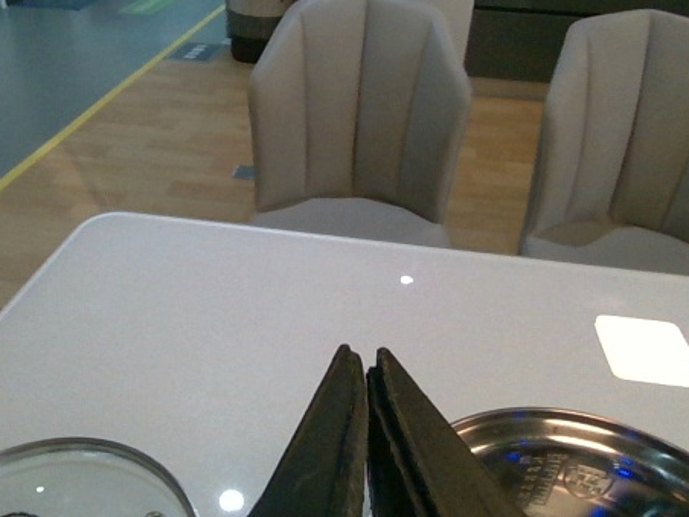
Depth estimate for the surface at <316, 105>, please. A rough figure will do.
139 centimeters
Need depth of the surface at <627, 429> from the camera. A rough figure will do.
37 centimeters
What's the z-distance of the surface at <334, 415> from the camera? A rough figure will do.
8 centimeters
